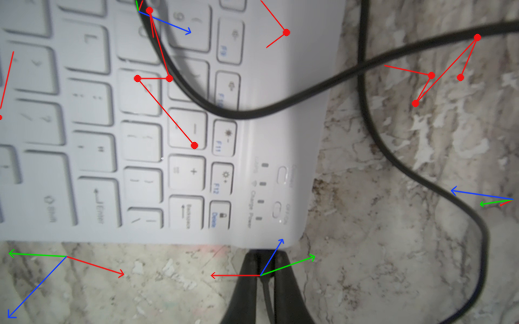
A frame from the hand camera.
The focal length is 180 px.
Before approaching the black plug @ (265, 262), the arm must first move 2 millimeters to the right and 2 millimeters up.
